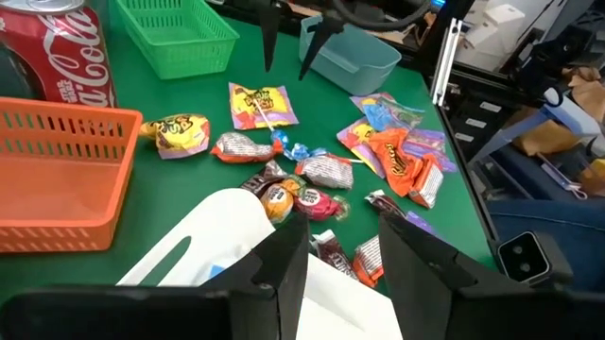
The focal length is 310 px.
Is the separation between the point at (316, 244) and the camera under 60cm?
yes
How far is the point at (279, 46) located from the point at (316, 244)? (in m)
around 0.381m
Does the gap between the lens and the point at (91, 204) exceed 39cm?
no
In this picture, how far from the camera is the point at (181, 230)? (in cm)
around 16.8cm
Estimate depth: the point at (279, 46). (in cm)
around 52.0cm
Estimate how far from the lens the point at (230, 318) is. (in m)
around 0.037m
